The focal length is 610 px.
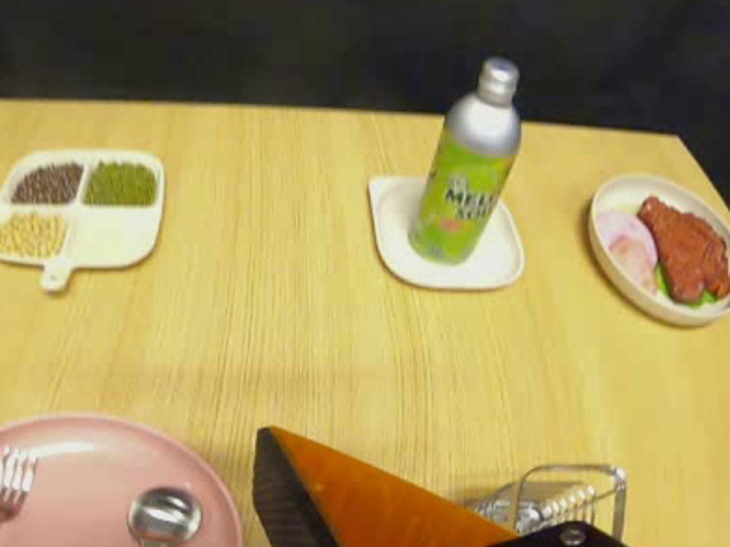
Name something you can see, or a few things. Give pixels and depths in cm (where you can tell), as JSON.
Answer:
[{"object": "green bottle", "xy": [466, 173], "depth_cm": 46.7}, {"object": "wire cutlery holder", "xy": [565, 497]}, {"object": "wooden desk", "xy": [243, 319], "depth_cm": 47.2}, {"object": "small white tray", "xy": [492, 259], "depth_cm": 56.2}]

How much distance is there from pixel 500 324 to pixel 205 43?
50.7 cm

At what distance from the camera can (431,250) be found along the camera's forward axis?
54.0 centimetres

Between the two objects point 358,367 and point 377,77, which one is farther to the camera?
point 377,77

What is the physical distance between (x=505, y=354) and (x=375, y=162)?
280 mm

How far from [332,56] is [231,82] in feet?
0.450

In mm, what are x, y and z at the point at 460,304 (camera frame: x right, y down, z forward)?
(83, 31, 519)

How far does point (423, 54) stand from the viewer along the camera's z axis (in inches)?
28.17

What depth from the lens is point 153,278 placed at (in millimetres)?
486

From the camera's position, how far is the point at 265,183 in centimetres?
60.0

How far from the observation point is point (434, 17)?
674 millimetres

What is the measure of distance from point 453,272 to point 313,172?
0.644ft

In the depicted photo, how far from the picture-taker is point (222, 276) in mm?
500

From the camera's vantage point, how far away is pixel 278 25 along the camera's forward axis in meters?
0.668

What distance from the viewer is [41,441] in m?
0.343

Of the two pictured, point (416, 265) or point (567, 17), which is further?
point (567, 17)

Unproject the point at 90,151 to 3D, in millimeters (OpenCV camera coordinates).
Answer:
(-283, -146, 577)

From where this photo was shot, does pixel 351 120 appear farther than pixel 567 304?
Yes
